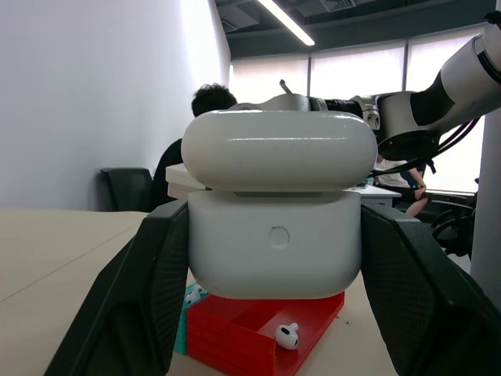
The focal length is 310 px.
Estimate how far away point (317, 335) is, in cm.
25.0
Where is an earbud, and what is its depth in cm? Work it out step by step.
Position in the image: (286, 336)
Edges: (286, 325), (287, 348)
Apparent size = sqrt((287 - 286)**2 + (348 - 325)**2) = 23 px
Physical size ~ 1.6 cm
Distance from the camera = focal length * physical size / apparent size = 310 * 1.6 / 23 = 21.6 cm
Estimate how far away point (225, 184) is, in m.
0.085
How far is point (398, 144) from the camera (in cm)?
34.6
